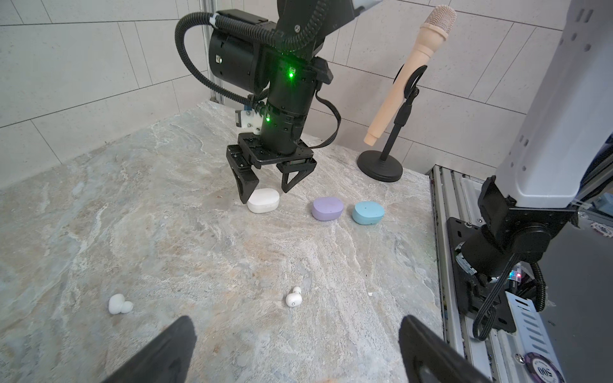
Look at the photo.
Starting at the middle of the photo, does the path to the pale microphone head towards or away from the left border?
Away from.
Assuming x increases rightward, does the pale microphone have a larger x-coordinate than the image's centre pixel?
Yes.
